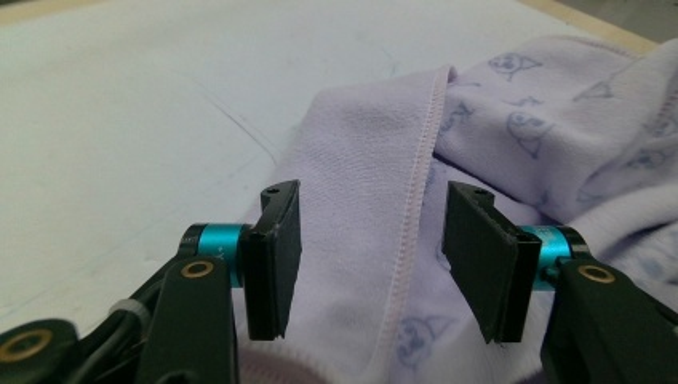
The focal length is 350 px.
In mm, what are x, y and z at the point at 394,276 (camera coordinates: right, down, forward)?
(18, 27, 113)

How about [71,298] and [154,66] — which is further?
[154,66]

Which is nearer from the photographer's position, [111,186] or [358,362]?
[358,362]

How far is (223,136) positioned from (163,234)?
0.065m

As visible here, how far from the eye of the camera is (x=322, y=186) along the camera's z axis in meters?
0.146

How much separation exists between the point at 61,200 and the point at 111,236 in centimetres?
3.3

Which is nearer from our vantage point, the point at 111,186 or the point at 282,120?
the point at 111,186

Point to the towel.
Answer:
(376, 160)

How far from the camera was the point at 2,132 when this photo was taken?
0.179m

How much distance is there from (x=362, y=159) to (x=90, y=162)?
0.137 meters

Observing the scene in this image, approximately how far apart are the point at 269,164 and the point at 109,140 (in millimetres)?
86

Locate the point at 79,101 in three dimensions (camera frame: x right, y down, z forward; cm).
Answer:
(-15.0, -5.2, 19.8)

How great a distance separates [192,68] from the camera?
22.8 cm

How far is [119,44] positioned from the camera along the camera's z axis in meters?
0.236

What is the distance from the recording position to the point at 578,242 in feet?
0.246

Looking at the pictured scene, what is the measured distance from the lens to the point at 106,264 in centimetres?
14.2

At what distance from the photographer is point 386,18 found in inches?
11.87

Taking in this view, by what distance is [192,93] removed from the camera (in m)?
0.213
